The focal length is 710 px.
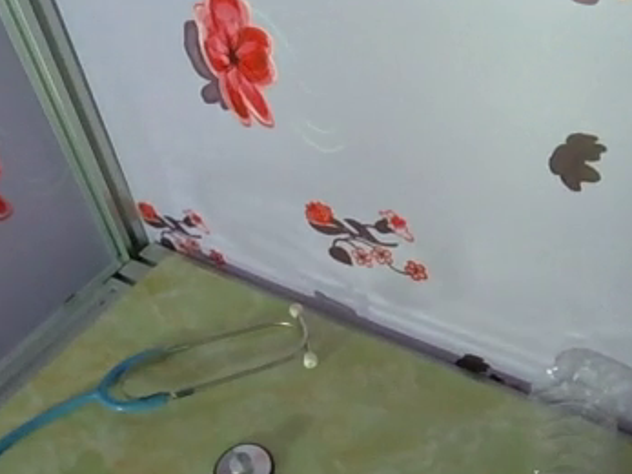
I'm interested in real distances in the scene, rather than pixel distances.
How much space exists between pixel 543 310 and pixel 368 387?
16.0 centimetres

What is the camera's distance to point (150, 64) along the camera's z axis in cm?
60.4

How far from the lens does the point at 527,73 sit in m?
0.401

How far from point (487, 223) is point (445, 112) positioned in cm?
8.8

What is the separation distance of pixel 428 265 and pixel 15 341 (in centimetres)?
43.6

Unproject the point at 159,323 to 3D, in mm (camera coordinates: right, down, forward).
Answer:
(-144, 80, 672)

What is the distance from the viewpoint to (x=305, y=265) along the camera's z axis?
0.651 m

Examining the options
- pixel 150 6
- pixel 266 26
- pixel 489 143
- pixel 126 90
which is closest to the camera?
pixel 489 143

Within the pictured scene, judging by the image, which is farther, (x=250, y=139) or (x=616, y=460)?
(x=250, y=139)

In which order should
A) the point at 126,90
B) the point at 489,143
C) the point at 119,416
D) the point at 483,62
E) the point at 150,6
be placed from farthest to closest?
1. the point at 126,90
2. the point at 119,416
3. the point at 150,6
4. the point at 489,143
5. the point at 483,62

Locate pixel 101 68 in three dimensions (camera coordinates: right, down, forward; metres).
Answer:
(-0.189, -0.149, 0.648)

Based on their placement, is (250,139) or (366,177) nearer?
(366,177)

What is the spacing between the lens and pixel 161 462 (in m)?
0.562

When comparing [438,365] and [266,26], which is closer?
[266,26]

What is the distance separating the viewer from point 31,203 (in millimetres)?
703

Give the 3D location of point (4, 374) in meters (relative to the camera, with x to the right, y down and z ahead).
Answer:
(-0.291, 0.129, 0.692)

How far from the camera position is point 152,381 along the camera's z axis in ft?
2.036

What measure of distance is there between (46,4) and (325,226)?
0.991 ft

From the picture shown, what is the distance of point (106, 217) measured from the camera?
2.500 ft

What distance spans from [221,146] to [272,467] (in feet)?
0.875

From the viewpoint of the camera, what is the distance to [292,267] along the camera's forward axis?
0.665 meters

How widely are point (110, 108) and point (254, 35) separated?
22.3 centimetres

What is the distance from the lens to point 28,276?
28.50 inches
